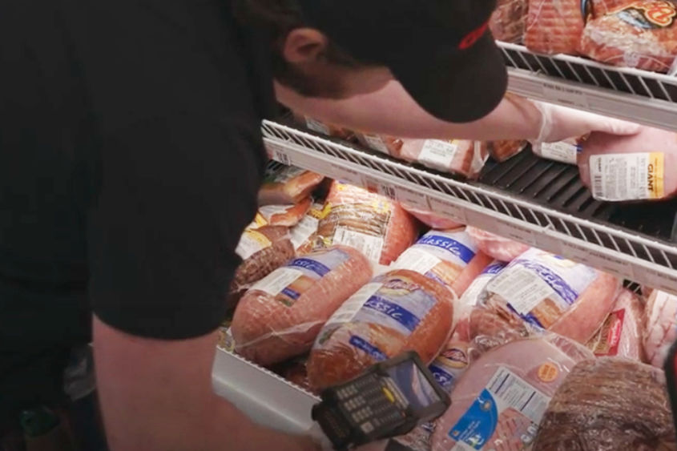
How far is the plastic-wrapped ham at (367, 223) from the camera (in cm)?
199.6
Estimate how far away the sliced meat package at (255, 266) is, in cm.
192.0
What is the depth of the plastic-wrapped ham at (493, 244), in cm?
182.5
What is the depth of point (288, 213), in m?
2.160
